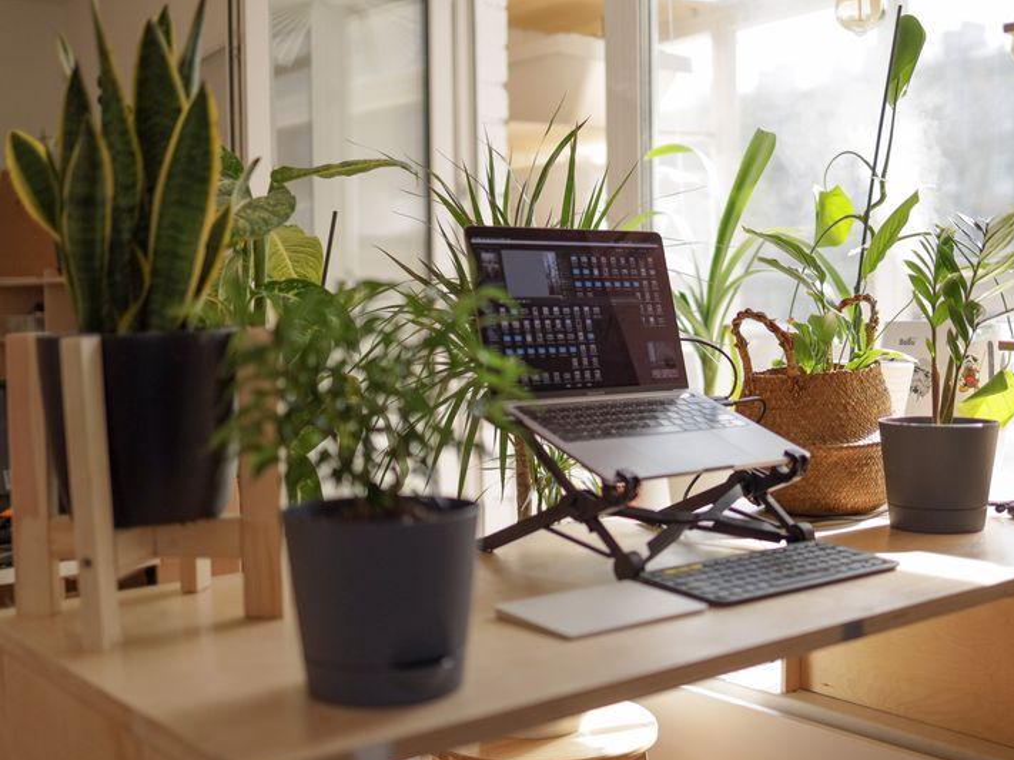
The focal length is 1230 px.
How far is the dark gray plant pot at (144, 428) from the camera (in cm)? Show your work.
Opposite edges: (134, 334), (134, 528)
Physical size ≈ 18.6 cm
Size in the image = 528 - 334 = 194 px
Distance from the camera = focal length × physical size / size in the image = 1230 × 18.6 / 194 = 117.9 cm
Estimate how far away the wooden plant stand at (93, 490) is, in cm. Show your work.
Opposite edges: (91, 335), (91, 649)
Physical size ≈ 31.1 cm
Size in the image = 649 - 335 = 314 px
Distance from the camera = focal length × physical size / size in the image = 1230 × 31.1 / 314 = 121.8 cm
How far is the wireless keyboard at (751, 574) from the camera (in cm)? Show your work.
Opposite edges: (637, 579), (897, 563)
Physical size ≈ 29.3 cm
Size in the image = √((897 - 637)² + (579 - 563)²) = 260 px
Distance from the camera = focal length × physical size / size in the image = 1230 × 29.3 / 260 = 138.6 cm
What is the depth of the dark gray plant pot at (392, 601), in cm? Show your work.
Opposite edges: (361, 498), (361, 708)
Physical size ≈ 16.4 cm
Size in the image = 708 - 498 = 210 px
Distance from the camera = focal length × physical size / size in the image = 1230 × 16.4 / 210 = 96.1 cm
